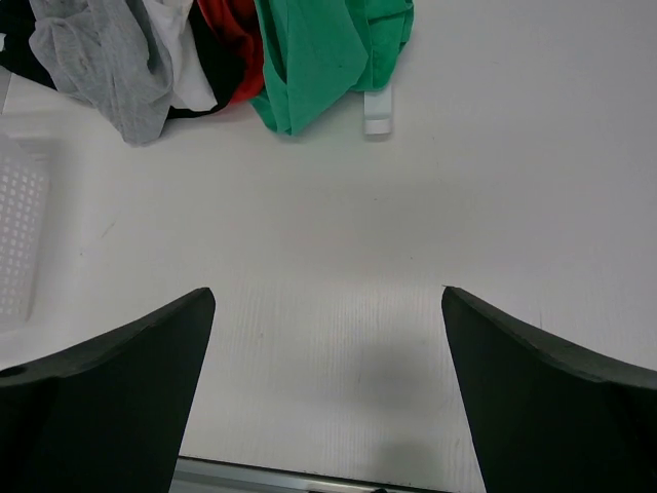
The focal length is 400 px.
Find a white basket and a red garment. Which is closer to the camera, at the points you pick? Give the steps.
White basket: pixel (24, 179), depth: about 43.7 cm
Red garment: pixel (231, 20), depth: about 33.2 cm
Comparison: 33.2 < 43.7
Answer: red garment
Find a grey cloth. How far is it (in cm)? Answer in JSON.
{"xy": [130, 69], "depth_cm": 39.6}
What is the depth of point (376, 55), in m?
0.404
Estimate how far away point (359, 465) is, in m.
0.368
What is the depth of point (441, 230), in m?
0.400
